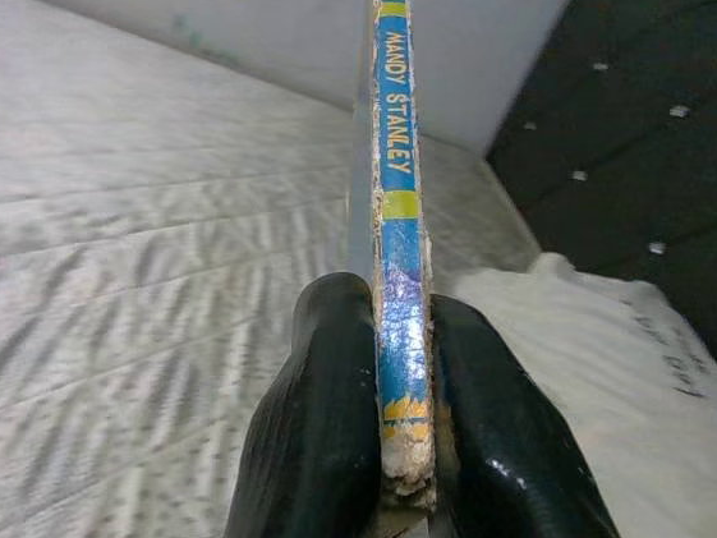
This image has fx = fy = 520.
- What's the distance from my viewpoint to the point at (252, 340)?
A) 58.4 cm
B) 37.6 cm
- A
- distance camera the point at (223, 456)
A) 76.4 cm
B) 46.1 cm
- B
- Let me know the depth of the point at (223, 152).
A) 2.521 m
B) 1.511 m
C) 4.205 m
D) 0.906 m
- D
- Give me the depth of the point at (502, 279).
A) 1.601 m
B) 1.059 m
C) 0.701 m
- C
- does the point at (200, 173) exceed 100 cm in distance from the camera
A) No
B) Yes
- A
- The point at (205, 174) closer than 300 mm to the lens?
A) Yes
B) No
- B
